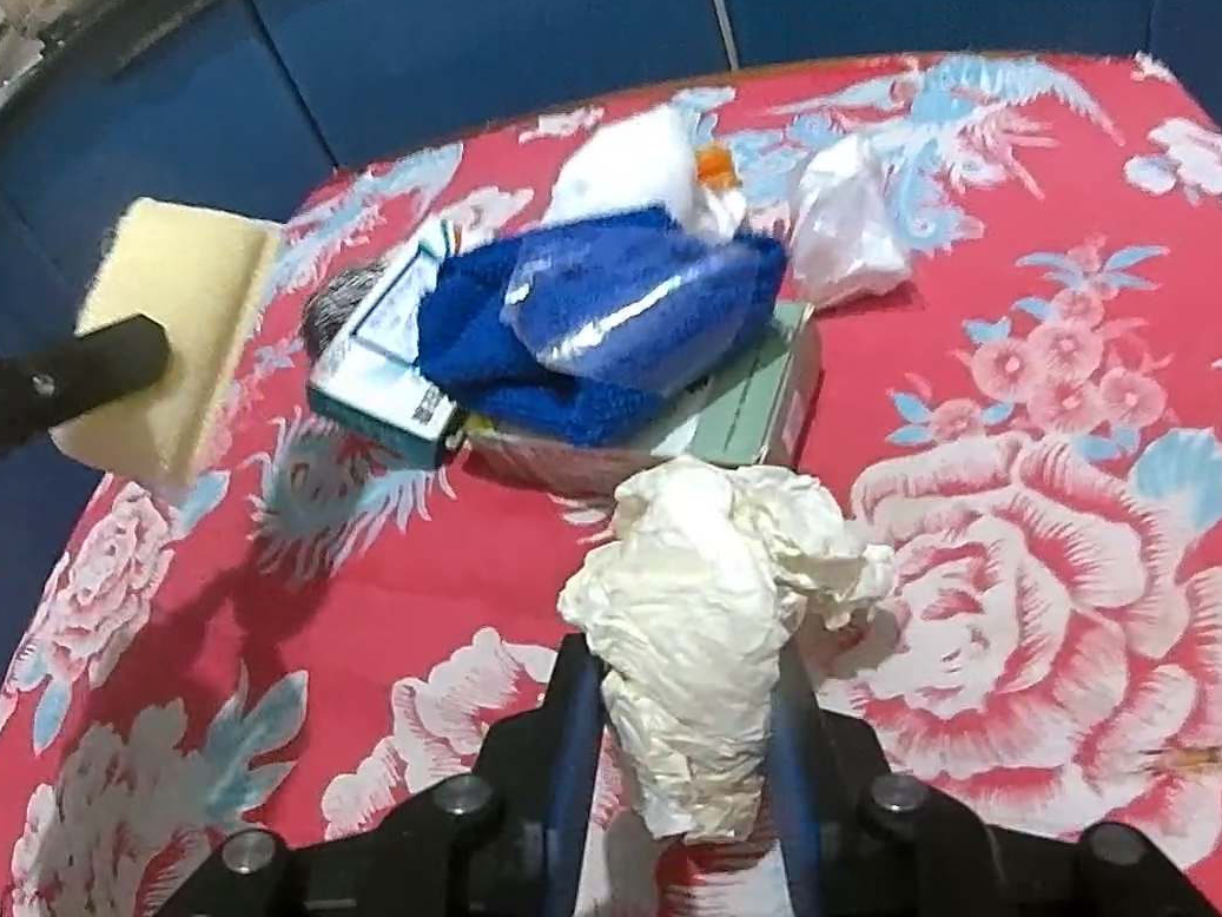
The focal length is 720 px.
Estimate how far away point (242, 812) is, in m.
0.163
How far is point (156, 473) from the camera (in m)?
0.146
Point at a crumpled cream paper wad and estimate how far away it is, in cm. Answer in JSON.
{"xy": [721, 586], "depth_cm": 10.5}
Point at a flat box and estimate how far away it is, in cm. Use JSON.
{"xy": [747, 397], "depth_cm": 17.2}
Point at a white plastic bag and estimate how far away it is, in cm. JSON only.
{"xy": [846, 222], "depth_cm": 21.0}
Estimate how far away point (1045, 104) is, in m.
0.278
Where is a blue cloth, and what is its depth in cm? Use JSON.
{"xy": [474, 332], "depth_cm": 17.5}
